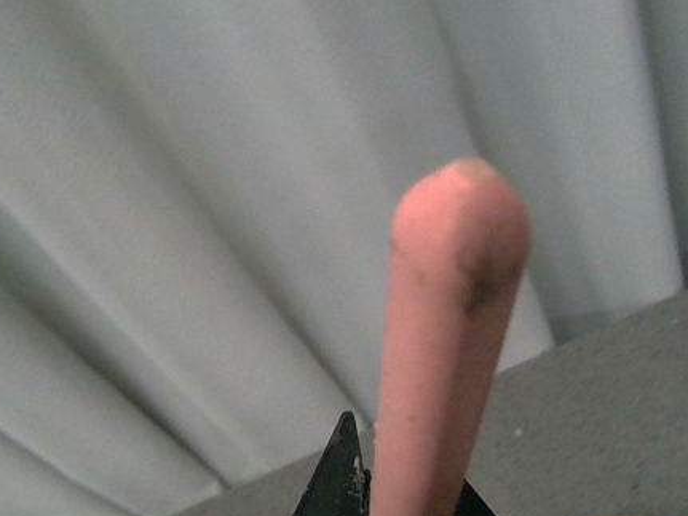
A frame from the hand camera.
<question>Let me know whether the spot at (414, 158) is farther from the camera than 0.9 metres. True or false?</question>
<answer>False</answer>
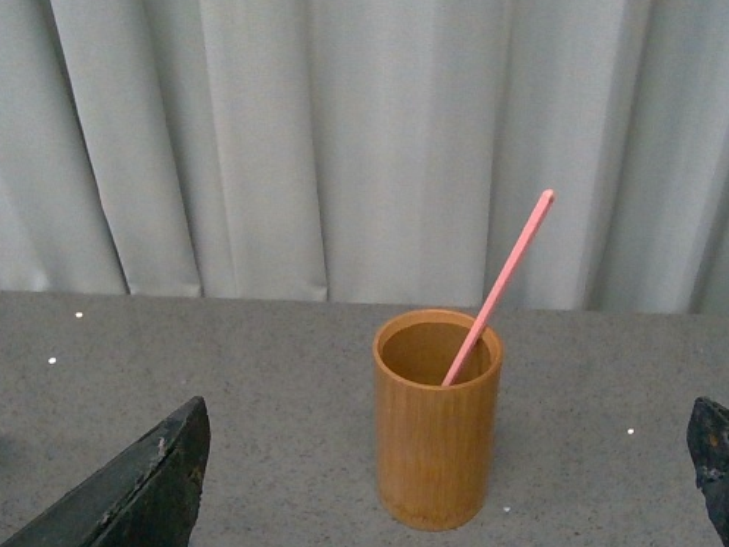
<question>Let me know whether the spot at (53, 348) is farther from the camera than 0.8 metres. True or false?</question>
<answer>False</answer>
